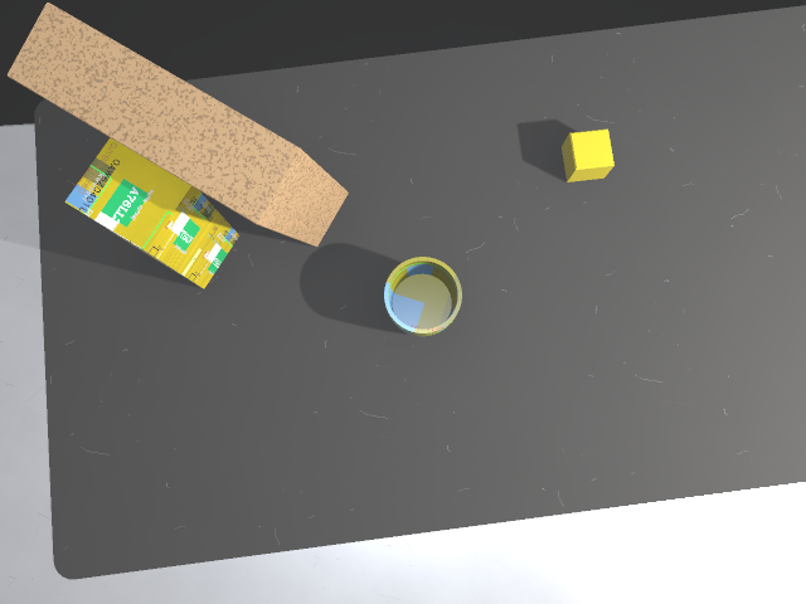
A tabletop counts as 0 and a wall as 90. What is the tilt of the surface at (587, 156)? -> Around 0°.
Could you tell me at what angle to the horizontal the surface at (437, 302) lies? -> Around 0°.
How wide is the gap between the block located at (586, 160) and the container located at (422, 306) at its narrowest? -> Around 11.2 cm.
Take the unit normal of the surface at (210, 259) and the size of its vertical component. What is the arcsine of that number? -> Around 0°.
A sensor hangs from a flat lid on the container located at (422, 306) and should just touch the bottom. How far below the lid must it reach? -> Around 3.2 cm.
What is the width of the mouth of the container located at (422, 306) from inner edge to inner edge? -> Around 4.5 cm.
